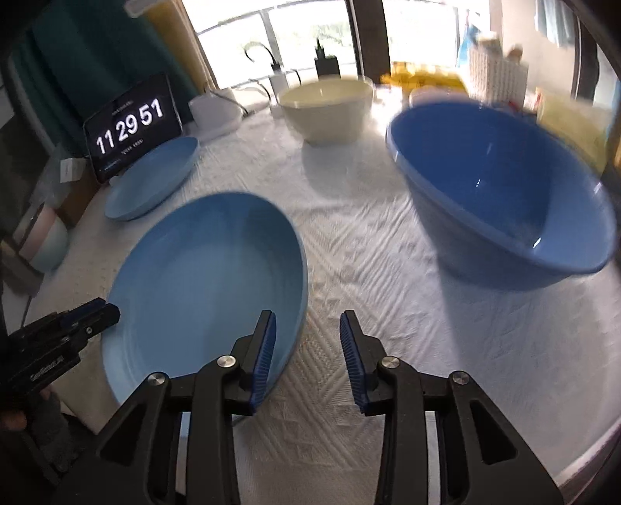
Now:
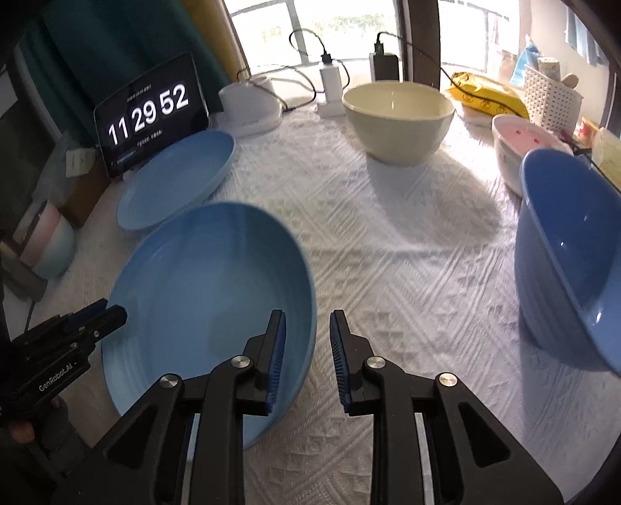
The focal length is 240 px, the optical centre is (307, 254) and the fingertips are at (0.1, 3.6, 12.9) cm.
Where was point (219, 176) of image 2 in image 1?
[183, 171]
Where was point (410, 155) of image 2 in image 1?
[335, 135]
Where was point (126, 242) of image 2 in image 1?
[112, 232]
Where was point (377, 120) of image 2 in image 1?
[303, 111]
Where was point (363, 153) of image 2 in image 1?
[301, 141]
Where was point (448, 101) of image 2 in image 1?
[367, 85]
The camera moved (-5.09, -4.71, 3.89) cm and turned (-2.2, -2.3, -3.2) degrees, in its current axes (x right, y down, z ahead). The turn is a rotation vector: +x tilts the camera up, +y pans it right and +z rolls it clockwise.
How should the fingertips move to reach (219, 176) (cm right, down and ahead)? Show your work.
In image 1: (183, 171)
Lens distortion: too large to triangulate
Depth ≈ 23.8 cm
Right of the camera ≈ -9.6 cm
Down from the camera ≈ -8.4 cm
From the fingertips = (right, down, depth) - fingertips = (-9.6, -8.4, 23.8) - (0.1, 3.6, 12.9) = (-9.7, -12.0, 10.9) cm
Between the fingers? no
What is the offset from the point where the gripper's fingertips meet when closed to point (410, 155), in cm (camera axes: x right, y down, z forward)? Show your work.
In image 1: (335, 135)
Lens distortion: too large to triangulate
Depth ≈ 20.1 cm
Right of the camera ≈ 9.9 cm
Down from the camera ≈ -9.5 cm
From the fingertips = (right, down, depth) - fingertips = (9.9, -9.5, 20.1) - (0.1, 3.6, 12.9) = (9.8, -13.1, 7.2) cm
Between the fingers? no
